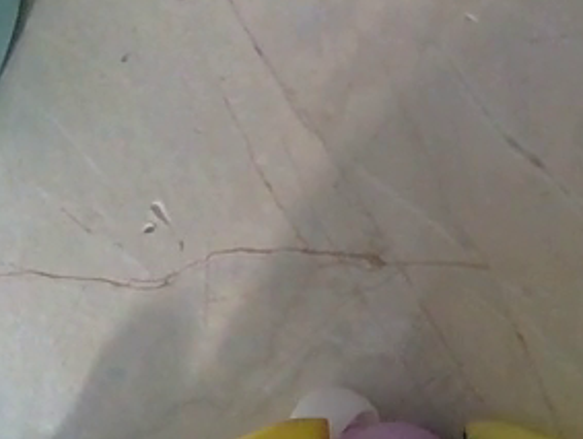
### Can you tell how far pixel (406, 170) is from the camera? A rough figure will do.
Approx. 4 inches

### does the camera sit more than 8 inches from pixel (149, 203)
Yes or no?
No

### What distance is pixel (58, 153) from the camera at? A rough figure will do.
Approx. 5 inches

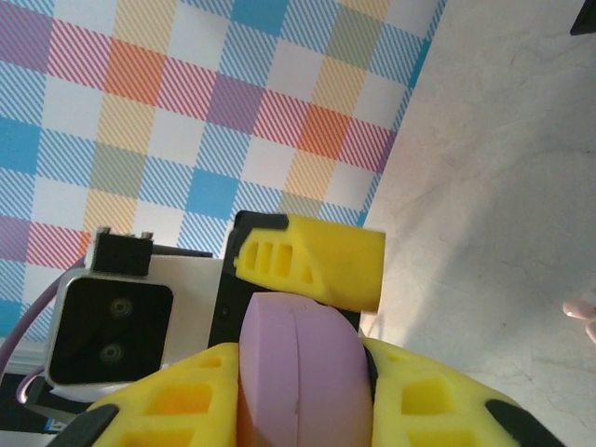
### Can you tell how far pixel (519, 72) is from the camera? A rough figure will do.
Approx. 17 inches

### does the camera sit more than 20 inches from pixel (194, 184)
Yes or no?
Yes

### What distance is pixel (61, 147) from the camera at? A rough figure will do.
Approx. 25 inches

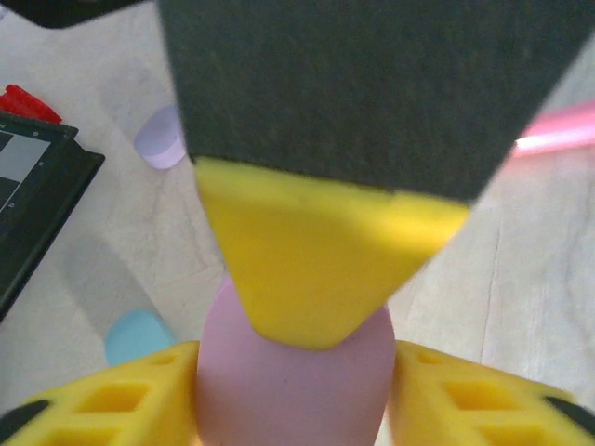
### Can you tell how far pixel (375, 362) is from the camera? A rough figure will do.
Approx. 3 inches

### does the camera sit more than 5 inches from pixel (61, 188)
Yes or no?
Yes

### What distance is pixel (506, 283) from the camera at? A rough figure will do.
Approx. 10 inches

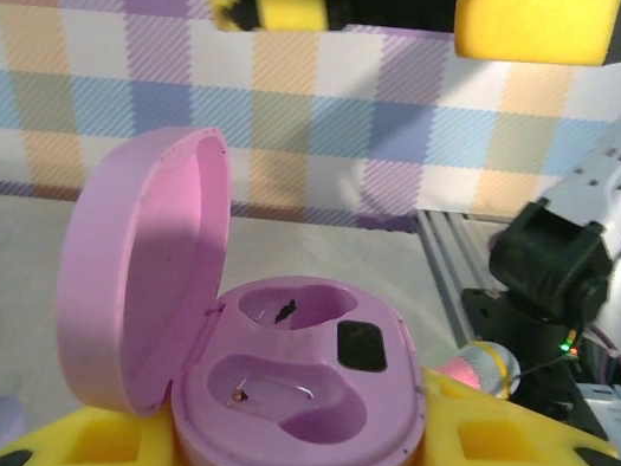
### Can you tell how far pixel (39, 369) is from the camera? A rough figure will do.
Approx. 15 inches

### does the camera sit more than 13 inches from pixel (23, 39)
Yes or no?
Yes

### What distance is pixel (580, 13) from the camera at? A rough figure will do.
Approx. 4 inches

